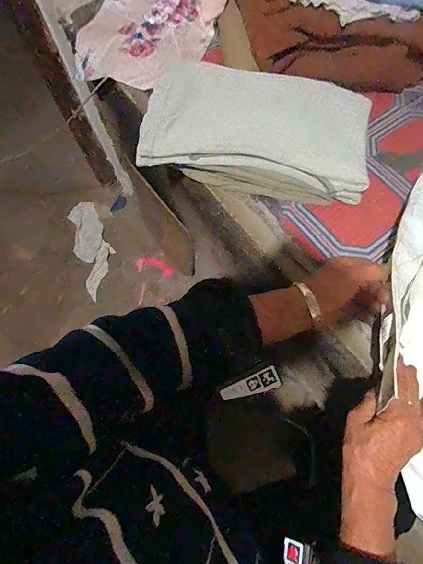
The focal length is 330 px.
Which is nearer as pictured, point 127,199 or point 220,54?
point 220,54

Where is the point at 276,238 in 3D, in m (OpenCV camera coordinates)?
(0.096, -0.064, 0.488)

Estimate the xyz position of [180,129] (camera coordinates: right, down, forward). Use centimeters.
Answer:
(-4.5, -21.9, 48.0)

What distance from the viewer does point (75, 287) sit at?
111.1 cm

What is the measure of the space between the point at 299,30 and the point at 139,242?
30.69 inches

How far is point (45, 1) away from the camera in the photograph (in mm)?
675

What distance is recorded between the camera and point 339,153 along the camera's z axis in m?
0.484

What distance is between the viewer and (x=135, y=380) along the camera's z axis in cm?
31.7

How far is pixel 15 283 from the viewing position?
106.7cm

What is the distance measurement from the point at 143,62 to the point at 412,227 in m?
0.536

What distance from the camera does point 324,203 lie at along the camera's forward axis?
497 millimetres

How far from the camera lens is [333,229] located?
1.621 ft

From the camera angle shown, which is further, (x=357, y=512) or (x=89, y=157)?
(x=89, y=157)

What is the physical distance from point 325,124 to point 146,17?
16.09 inches

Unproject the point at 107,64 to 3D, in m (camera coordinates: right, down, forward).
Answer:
(-0.188, -0.394, 0.607)

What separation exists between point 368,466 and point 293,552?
0.120 meters

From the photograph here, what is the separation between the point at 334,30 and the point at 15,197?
991mm

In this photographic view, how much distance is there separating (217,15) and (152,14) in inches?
4.78

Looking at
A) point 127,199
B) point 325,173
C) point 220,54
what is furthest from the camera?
point 127,199

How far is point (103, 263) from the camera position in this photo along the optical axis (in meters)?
1.118

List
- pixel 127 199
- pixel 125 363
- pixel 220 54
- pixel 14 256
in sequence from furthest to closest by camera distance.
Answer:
pixel 127 199, pixel 14 256, pixel 220 54, pixel 125 363

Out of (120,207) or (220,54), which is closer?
(220,54)

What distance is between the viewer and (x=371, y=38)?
0.523 metres
